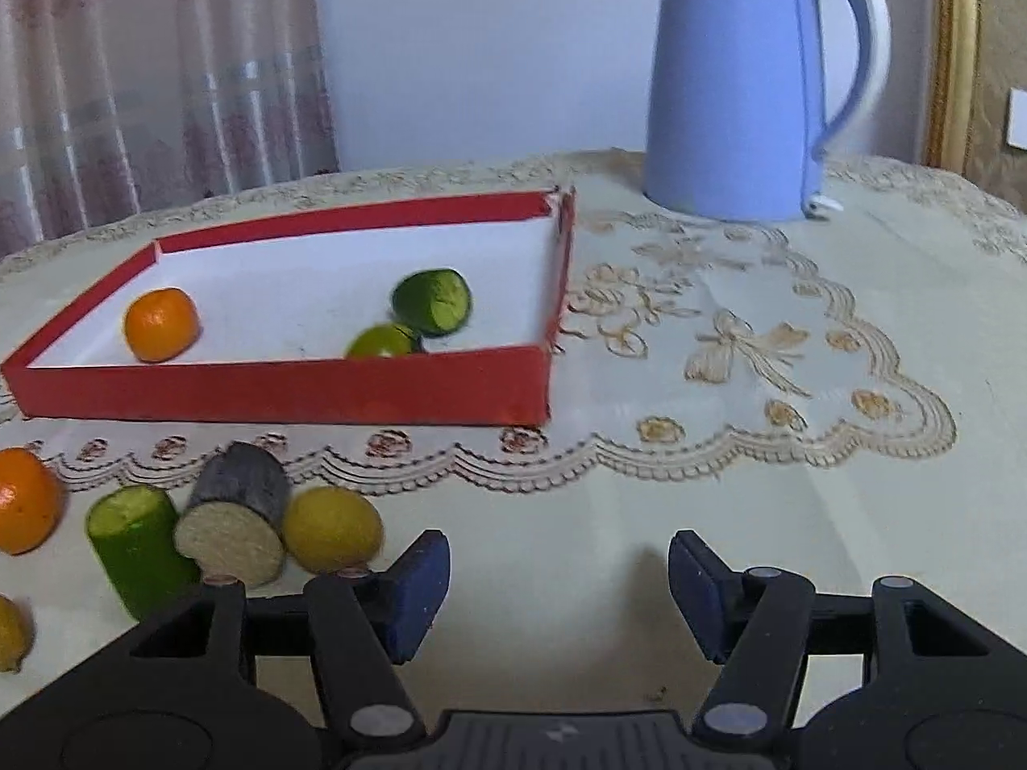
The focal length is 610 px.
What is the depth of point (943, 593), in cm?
15.0
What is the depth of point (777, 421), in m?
0.225
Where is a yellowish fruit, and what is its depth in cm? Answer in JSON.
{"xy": [330, 526], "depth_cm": 16.0}
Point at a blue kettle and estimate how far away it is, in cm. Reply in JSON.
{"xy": [737, 129], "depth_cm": 39.6}
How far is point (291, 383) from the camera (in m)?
0.215
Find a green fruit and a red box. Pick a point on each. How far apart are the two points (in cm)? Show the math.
Green fruit: at (433, 300), depth ≈ 26.9 cm
Red box: at (284, 289), depth ≈ 33.7 cm
Offset in the image plane ≈ 11.2 cm
Depth offset = 33.7 - 26.9 = 6.8 cm
Straight-line distance = sqrt(offset in the image plane^2 + depth offset^2) = sqrt(11.2^2 + 6.8^2) = 13.1 cm
